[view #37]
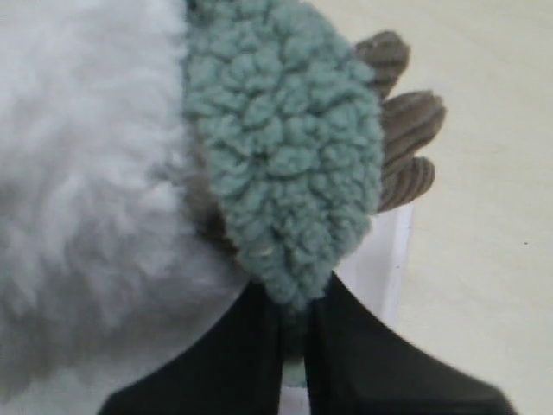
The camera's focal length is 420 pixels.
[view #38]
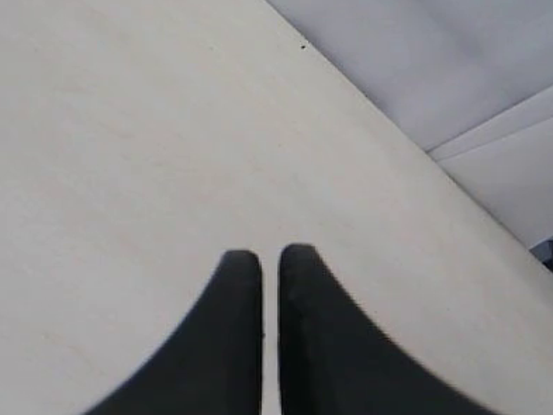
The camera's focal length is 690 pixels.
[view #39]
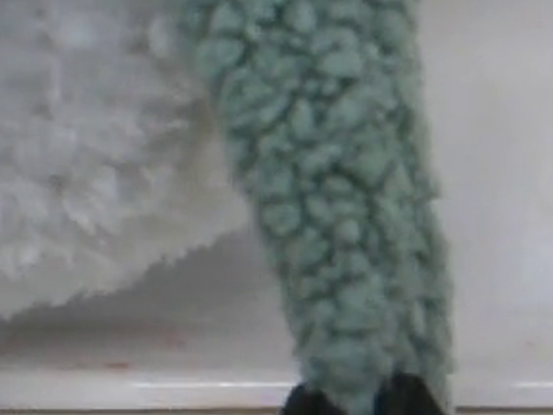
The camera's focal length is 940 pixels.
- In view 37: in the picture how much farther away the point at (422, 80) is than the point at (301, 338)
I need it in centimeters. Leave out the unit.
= 16.9
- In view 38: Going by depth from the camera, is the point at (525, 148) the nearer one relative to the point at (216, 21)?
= Nope.
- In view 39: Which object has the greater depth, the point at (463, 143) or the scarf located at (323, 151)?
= point at (463, 143)
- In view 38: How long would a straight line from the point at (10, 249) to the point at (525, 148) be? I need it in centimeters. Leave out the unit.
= 59.9
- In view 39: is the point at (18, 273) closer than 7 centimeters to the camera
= Nope.
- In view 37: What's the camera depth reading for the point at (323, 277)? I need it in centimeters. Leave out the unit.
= 9.1
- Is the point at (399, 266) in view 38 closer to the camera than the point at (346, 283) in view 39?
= Nope.
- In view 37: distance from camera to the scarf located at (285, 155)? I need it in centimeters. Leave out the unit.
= 8.2
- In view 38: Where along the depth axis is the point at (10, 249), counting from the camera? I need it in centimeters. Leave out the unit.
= 30.9
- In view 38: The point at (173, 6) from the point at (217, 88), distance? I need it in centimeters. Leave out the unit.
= 8.0
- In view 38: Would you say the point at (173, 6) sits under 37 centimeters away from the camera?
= Nope.
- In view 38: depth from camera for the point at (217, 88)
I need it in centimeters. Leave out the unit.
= 52.3
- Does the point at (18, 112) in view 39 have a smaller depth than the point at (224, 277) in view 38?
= Nope.
